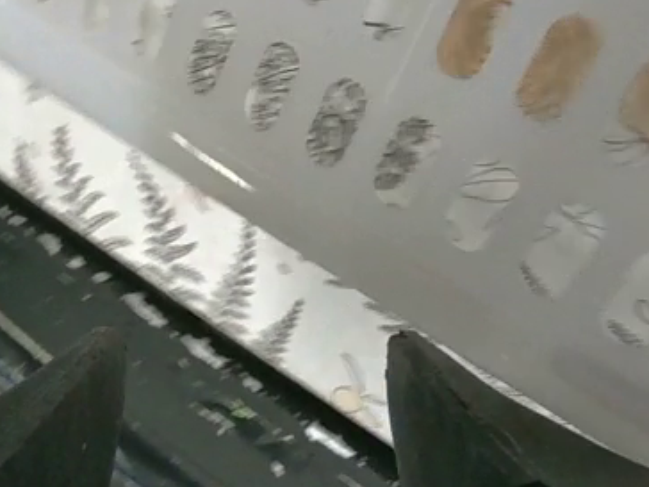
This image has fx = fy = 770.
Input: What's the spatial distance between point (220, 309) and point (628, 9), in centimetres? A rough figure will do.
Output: Close to 13 cm.
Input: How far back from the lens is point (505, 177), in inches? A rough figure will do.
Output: That's 7 in.
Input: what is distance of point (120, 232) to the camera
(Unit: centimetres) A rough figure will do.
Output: 24 cm, roughly.
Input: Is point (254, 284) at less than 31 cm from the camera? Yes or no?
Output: yes
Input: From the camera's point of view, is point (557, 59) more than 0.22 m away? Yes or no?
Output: no
